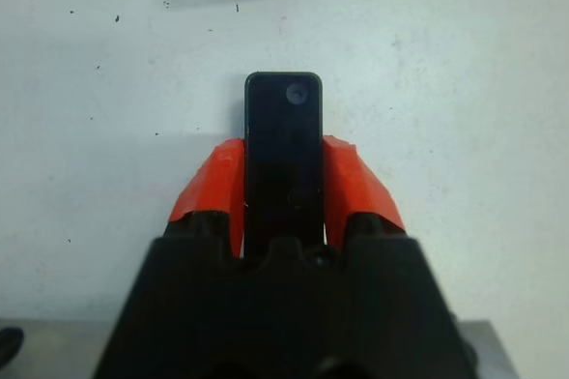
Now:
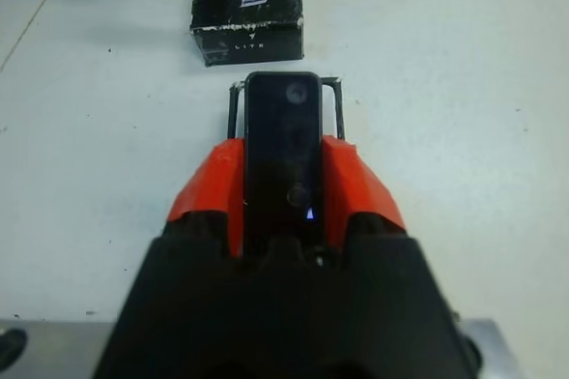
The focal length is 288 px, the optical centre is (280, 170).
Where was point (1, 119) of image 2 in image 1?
out of view
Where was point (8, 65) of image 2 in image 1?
out of view
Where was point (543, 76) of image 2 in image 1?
out of view
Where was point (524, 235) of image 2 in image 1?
out of view
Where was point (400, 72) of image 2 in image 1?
out of view
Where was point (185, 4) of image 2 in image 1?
out of view
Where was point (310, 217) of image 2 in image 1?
moved
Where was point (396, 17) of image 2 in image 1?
out of view
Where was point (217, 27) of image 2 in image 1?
out of view
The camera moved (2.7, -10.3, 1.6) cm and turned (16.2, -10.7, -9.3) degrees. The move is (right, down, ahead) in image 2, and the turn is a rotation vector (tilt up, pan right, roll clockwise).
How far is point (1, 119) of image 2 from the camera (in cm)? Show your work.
Same point in image 1: out of view, so can't triangulate
Estimated depth ≈ 16.0 cm
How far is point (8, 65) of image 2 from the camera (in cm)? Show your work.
Same point in image 1: out of view, so can't triangulate
Estimated depth ≈ 17.3 cm
